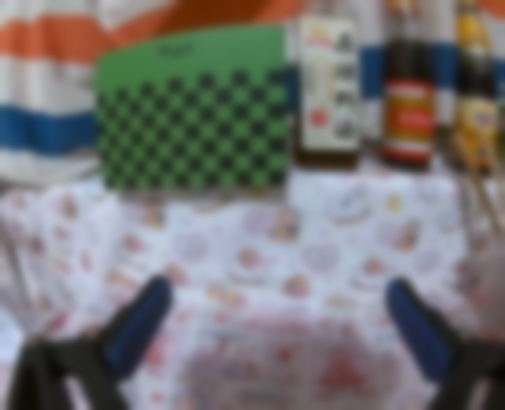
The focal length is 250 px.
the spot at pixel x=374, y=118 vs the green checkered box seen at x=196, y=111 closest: The green checkered box seen at x=196, y=111.
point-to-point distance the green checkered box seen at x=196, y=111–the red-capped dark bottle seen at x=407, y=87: 212 mm.
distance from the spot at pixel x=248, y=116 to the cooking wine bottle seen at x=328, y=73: 100 mm.
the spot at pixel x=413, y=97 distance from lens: 208 mm.
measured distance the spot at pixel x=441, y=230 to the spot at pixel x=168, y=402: 318 mm.
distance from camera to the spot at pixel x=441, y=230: 223 mm.
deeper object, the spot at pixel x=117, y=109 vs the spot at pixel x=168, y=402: The spot at pixel x=117, y=109.
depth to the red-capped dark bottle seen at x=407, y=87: 209 mm.
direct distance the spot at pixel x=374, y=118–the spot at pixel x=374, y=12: 135 mm.
